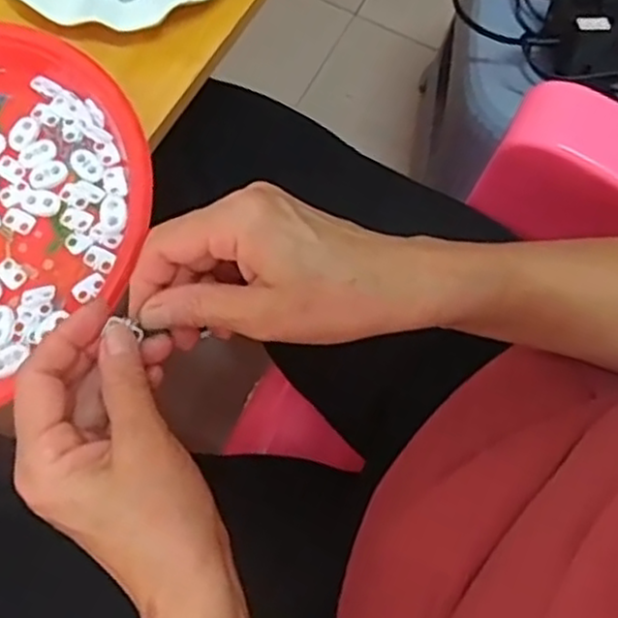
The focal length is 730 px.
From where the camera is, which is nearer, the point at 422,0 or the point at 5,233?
the point at 5,233

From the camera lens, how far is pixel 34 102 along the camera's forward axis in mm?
433

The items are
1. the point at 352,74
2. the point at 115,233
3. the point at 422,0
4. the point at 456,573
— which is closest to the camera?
the point at 456,573

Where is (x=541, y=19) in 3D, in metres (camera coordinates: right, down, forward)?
(0.213, -0.266, 0.664)

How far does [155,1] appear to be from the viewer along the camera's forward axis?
0.437m

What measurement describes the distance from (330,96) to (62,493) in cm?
79.2

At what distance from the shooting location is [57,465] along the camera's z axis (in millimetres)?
292

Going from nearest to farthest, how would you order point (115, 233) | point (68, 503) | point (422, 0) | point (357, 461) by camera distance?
point (68, 503) < point (115, 233) < point (357, 461) < point (422, 0)

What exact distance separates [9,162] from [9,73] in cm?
6.4

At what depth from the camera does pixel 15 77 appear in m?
0.439

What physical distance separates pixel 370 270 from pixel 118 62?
0.240 meters

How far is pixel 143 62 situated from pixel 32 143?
8.7 centimetres

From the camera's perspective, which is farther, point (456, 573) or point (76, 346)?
point (456, 573)

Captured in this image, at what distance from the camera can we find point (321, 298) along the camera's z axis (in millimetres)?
312

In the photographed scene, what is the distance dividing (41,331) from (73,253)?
48 mm

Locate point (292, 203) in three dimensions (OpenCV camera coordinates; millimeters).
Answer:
(-8, -48, 325)

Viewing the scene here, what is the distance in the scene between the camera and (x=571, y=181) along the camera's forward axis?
43.3 centimetres

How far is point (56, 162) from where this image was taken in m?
0.418

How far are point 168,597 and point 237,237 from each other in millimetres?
146

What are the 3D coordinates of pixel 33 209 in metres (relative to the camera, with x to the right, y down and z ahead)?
(-0.159, -0.058, 0.412)

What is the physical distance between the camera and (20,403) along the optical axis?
0.300m

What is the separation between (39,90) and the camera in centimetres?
43.6

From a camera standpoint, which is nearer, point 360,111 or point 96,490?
point 96,490
